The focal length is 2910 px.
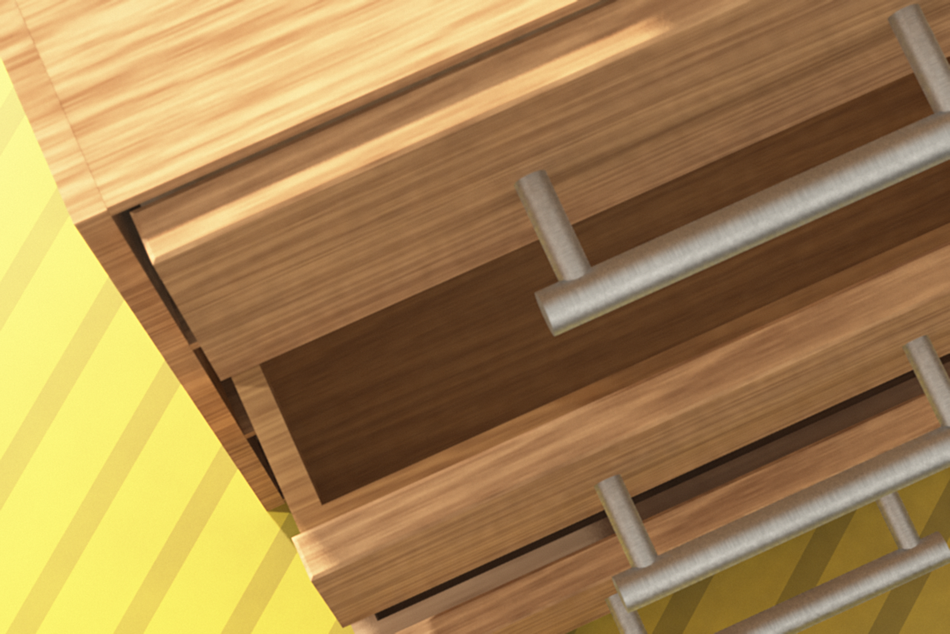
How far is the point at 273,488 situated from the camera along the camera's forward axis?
0.990 meters

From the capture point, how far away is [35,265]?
1.048m

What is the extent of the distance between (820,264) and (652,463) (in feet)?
0.352

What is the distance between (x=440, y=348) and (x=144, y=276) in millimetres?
246

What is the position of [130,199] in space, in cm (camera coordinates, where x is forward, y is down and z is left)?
(57.8, -2.3, 6.9)

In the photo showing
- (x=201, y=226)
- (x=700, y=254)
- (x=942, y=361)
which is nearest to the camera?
(x=201, y=226)

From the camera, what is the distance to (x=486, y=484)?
0.727 m

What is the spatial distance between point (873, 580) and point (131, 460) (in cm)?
27.1

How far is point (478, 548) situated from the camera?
817 mm

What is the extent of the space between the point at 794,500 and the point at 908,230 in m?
0.125

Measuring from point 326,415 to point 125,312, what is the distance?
0.633 ft

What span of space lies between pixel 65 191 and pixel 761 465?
379 mm

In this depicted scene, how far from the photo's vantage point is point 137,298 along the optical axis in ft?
2.148

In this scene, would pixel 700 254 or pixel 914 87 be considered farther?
pixel 914 87

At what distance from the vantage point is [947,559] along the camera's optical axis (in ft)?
3.089

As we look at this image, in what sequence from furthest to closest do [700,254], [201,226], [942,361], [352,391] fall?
[942,361] → [352,391] → [700,254] → [201,226]

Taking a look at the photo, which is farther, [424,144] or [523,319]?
[523,319]

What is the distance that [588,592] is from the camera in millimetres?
887

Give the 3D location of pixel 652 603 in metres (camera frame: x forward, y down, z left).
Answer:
(1.023, 0.101, -0.062)

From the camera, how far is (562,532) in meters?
1.017

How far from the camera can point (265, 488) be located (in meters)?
0.981

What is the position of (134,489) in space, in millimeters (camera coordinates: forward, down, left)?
(1032, 61, 121)

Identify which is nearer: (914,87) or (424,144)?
(424,144)
